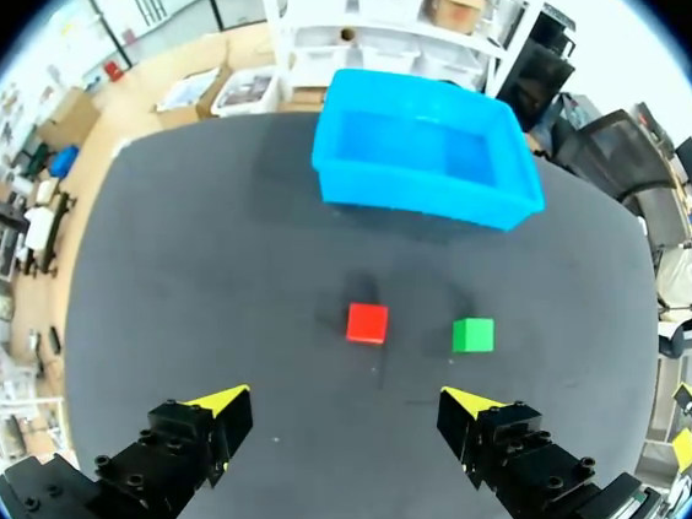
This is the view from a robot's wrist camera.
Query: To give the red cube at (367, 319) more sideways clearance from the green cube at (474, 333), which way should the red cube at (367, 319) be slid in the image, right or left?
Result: left
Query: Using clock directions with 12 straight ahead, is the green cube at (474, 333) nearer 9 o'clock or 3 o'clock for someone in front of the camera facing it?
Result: 9 o'clock
